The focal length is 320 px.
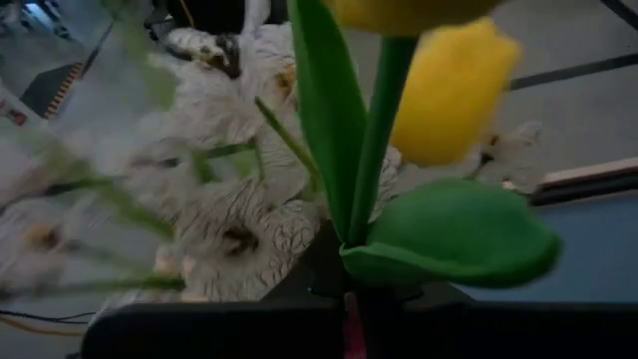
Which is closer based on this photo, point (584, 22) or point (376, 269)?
point (376, 269)

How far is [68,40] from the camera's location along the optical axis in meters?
3.204

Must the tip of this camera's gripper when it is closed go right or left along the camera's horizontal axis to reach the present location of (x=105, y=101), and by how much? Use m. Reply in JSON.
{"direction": "left", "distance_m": 1.638}

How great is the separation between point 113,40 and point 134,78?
92.9 cm

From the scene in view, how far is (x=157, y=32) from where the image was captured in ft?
9.434

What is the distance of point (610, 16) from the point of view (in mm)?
1813

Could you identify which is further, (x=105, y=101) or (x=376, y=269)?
(x=105, y=101)

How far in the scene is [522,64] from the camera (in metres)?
1.769

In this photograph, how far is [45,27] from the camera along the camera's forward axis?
3.386m

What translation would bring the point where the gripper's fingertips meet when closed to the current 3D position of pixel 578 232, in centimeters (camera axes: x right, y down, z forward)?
(26.8, 3.5, 23.6)

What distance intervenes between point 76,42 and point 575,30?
411.8 cm

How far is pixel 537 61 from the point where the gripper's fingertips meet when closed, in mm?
2133

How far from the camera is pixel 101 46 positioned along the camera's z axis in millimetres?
3016

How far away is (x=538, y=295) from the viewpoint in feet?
1.048

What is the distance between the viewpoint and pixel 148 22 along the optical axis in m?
2.980

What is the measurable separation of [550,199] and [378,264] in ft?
1.288

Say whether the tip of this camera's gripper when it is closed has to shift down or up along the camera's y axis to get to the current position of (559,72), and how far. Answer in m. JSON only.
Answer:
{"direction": "up", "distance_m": 0.596}

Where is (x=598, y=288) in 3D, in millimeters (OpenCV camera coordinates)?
(270, 103, 312)

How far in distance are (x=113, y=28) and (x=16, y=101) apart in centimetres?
161.8

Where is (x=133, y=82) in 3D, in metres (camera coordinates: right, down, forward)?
(-1.461, -0.779, 2.486)

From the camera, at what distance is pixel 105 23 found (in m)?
3.264

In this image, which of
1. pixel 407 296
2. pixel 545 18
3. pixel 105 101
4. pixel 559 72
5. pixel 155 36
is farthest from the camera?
pixel 155 36

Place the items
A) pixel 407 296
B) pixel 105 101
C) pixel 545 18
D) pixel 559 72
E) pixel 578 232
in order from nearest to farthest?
pixel 407 296
pixel 578 232
pixel 559 72
pixel 545 18
pixel 105 101

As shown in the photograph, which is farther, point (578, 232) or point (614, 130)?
point (614, 130)

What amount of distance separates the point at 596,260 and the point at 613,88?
5.678 ft

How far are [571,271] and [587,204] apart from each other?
8.7cm

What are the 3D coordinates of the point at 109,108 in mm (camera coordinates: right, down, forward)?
(-1549, -543, 2336)
